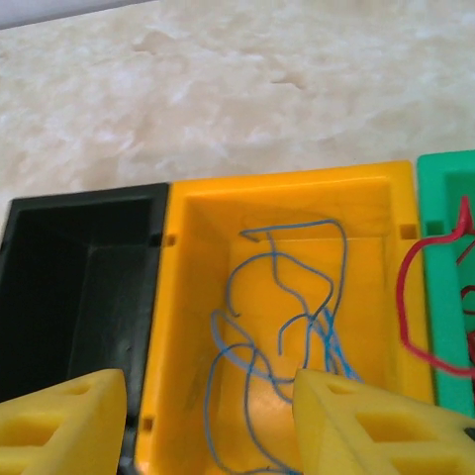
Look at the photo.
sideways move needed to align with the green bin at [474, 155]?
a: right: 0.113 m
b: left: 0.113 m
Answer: a
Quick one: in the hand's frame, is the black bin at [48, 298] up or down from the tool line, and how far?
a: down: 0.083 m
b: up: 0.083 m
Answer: a
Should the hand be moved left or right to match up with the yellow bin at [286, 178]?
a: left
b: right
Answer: b
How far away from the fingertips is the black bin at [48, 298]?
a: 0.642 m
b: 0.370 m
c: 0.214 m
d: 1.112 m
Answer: c
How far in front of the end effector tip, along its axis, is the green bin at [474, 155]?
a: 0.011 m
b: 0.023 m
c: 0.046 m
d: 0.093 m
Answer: d
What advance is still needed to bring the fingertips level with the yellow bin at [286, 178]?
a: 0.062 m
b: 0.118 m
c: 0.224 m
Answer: b
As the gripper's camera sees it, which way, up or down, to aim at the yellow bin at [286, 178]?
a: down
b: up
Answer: b
